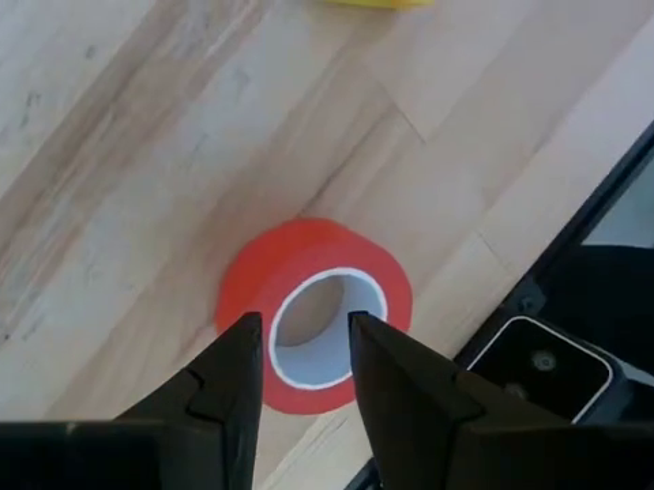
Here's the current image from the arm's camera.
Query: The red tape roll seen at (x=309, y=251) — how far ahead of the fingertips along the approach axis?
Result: 27 millimeters along the approach axis.
